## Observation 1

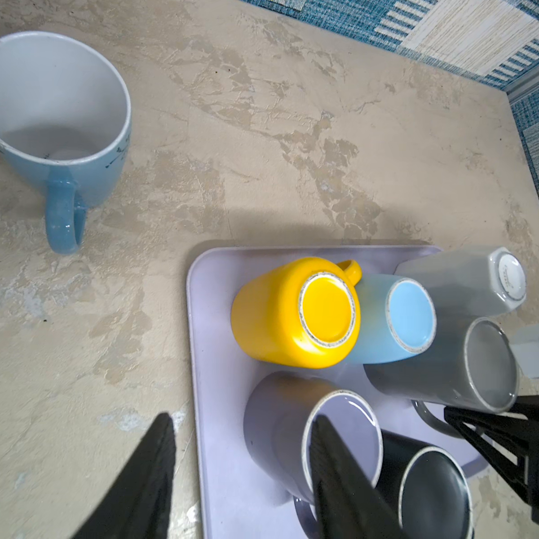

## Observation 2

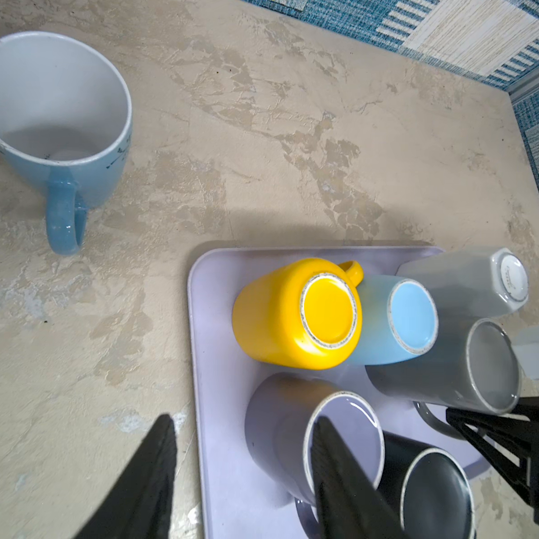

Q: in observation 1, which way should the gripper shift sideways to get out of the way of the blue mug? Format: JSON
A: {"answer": "right"}
